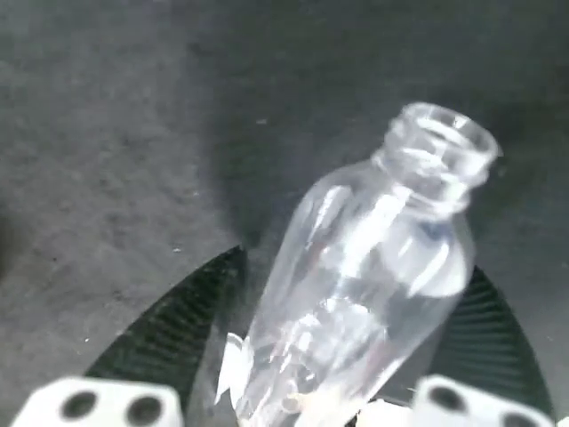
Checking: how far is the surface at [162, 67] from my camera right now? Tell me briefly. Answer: From the viewpoint of this photo, the surface at [162, 67] is 89 mm away.
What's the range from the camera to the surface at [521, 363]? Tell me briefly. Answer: The surface at [521, 363] has a depth from the camera of 84 mm.
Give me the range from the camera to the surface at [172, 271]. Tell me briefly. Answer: The distance from the camera to the surface at [172, 271] is 134 mm.
